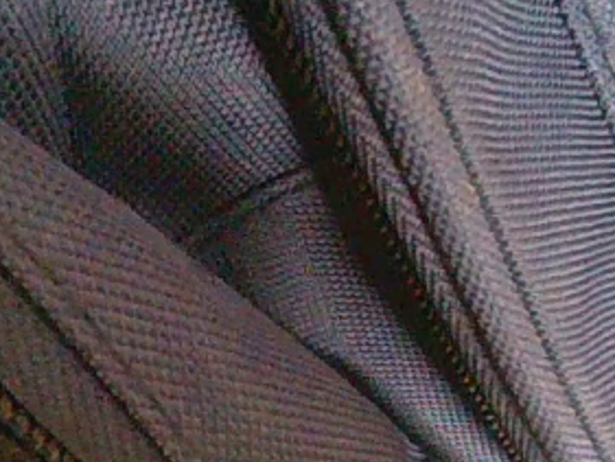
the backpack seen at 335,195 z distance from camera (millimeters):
88
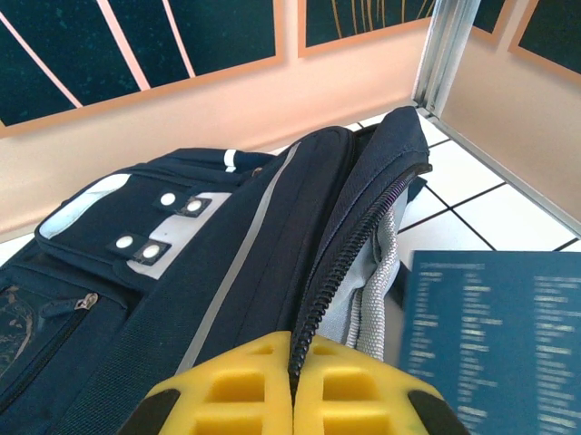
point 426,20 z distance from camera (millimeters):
519
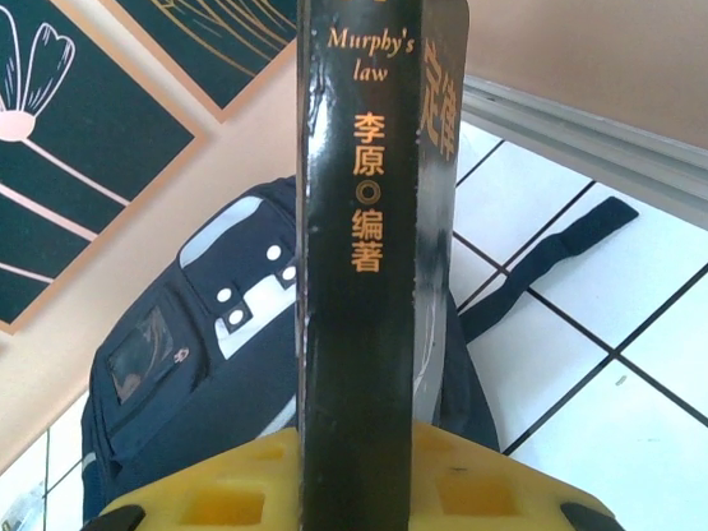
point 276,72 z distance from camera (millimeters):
565
